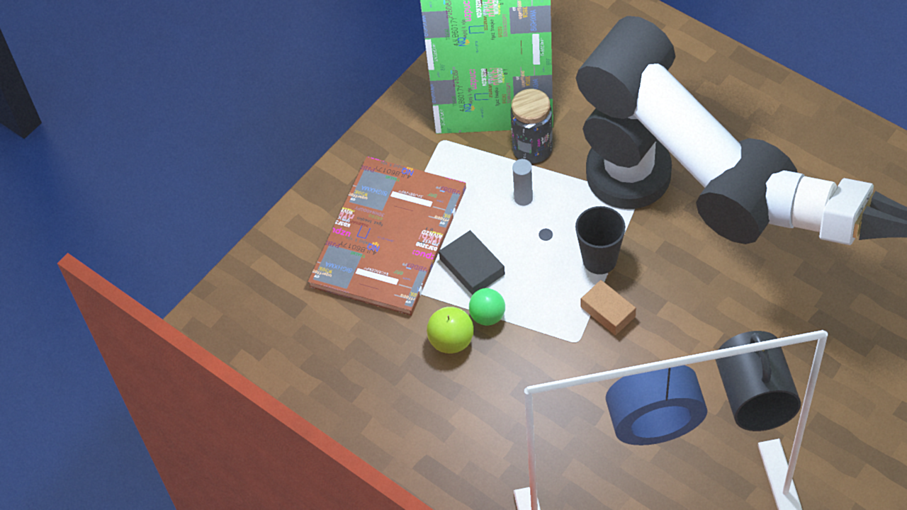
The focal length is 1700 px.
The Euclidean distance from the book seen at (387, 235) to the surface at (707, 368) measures 52 centimeters.
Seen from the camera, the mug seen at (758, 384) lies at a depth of 196 centimeters.
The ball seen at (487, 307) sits 244 centimeters from the camera.
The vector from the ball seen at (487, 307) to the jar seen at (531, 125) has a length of 30 centimeters.
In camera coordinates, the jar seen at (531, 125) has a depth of 255 centimeters.
